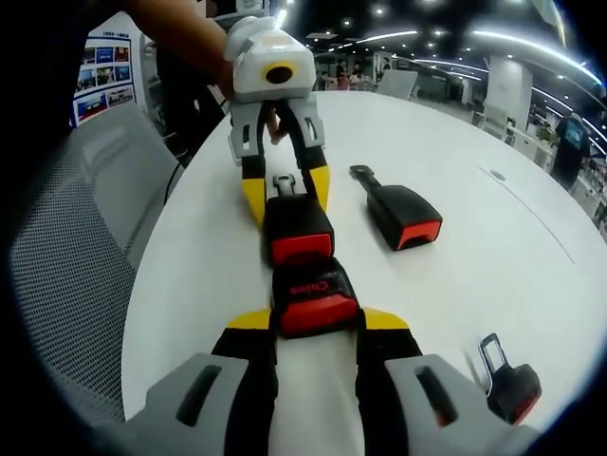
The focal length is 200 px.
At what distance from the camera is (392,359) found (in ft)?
0.197

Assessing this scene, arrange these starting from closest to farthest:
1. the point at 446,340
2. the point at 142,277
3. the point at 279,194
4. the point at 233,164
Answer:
the point at 446,340
the point at 142,277
the point at 279,194
the point at 233,164

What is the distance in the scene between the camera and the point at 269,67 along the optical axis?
12.6cm

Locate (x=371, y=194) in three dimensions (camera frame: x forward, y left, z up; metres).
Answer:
(0.202, -0.065, 0.033)

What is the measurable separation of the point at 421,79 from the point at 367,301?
6207mm

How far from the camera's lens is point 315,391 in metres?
0.090

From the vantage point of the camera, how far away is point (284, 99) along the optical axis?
17.5cm

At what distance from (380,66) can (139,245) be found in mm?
6444

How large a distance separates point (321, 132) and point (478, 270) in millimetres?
212

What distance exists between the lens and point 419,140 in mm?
418

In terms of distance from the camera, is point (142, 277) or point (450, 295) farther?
point (142, 277)

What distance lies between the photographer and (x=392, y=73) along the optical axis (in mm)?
1243

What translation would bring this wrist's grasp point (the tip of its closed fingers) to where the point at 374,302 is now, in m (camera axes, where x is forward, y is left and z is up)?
(0.010, -0.044, 0.005)

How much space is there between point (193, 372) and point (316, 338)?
8.8 centimetres

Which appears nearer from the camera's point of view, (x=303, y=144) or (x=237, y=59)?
(x=237, y=59)

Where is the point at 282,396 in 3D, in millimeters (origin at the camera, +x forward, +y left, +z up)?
(88, 16, -103)

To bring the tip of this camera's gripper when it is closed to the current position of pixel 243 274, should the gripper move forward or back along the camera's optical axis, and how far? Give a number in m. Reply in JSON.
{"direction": "forward", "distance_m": 0.036}

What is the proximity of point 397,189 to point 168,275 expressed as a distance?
25.2 cm

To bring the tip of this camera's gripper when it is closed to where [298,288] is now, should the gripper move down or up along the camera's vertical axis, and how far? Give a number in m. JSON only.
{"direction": "up", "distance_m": 0.024}

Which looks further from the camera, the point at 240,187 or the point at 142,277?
the point at 240,187

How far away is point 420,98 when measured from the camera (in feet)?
12.999

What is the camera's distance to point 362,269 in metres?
0.160

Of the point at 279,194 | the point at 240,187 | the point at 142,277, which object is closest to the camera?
the point at 142,277

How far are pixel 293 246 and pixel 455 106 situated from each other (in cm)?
615.8

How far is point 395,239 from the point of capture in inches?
6.36

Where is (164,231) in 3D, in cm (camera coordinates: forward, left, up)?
(21.0, 18.6, -0.7)

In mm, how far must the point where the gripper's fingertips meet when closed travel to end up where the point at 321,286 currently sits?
26
